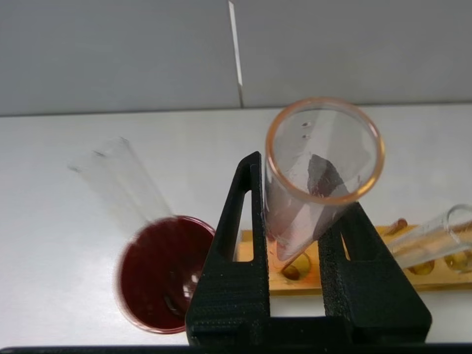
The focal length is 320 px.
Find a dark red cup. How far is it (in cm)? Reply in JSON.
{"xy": [162, 261], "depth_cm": 26.2}
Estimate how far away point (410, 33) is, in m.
0.29
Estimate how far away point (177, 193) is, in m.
0.35
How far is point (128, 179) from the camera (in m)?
0.36
